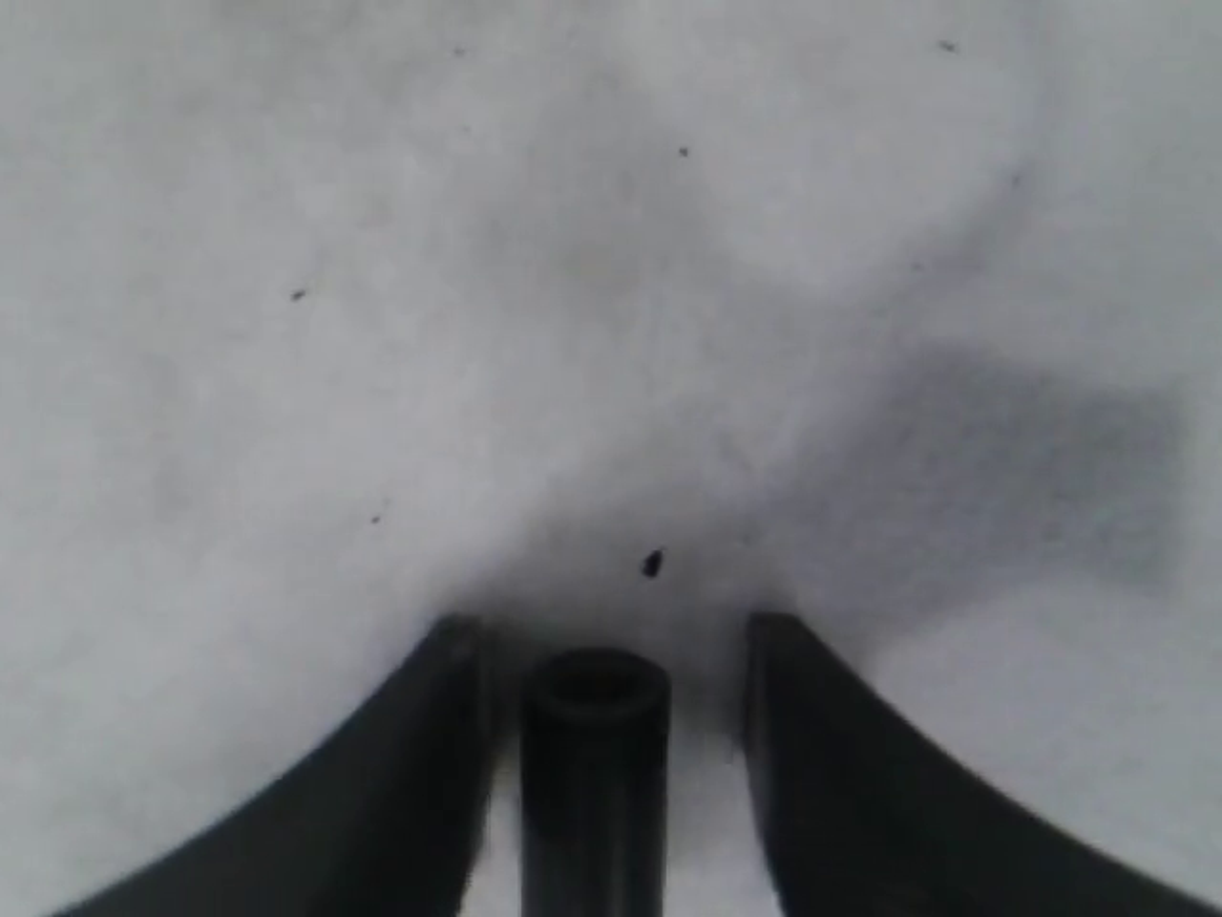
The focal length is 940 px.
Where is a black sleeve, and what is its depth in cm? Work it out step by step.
Pixel: (594, 772)
Edge pixels: (522, 782), (665, 782)
Size in pixels = 665 − 522 = 143 px
Actual size ≈ 1.7 cm
Distance = focal length × actual size / size in pixels = 940 × 1.7 / 143 = 11.2 cm
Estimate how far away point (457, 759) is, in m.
0.097
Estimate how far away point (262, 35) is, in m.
0.103
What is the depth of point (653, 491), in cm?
11.7
